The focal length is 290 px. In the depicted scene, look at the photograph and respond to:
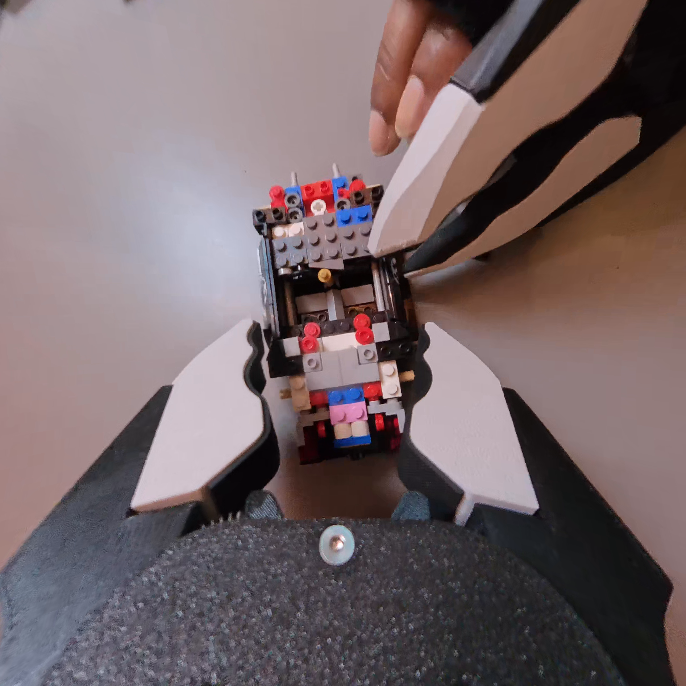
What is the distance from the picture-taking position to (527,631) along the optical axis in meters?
0.041

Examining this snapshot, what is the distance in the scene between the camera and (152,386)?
0.159 meters

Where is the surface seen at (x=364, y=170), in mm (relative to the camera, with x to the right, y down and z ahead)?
(12, -97, 163)

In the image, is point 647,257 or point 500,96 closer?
point 500,96

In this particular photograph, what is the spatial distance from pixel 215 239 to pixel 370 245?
99mm

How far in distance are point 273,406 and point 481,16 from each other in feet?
0.519

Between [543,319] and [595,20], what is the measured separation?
4.19 inches

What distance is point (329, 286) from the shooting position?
0.466ft

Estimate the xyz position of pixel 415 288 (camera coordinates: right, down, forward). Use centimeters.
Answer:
(3.8, -2.9, 15.2)

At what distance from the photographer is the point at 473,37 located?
83 millimetres

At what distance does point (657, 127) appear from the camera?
0.337 feet

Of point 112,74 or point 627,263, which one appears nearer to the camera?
point 627,263

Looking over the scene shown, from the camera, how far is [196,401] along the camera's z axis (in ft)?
0.267

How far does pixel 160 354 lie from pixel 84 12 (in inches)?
9.62

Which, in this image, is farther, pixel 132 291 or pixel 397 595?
pixel 132 291

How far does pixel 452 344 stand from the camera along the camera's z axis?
0.355ft

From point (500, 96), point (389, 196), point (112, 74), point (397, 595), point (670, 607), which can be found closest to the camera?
point (397, 595)

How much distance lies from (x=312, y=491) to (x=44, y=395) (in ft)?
0.525

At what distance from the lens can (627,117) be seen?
9.4cm

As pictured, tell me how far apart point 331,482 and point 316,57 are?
0.243 m

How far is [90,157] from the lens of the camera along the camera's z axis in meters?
0.182

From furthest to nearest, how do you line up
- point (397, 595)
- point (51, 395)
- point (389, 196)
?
1. point (51, 395)
2. point (389, 196)
3. point (397, 595)

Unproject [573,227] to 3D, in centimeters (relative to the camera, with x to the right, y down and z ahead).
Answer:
(11.7, -5.9, 14.8)
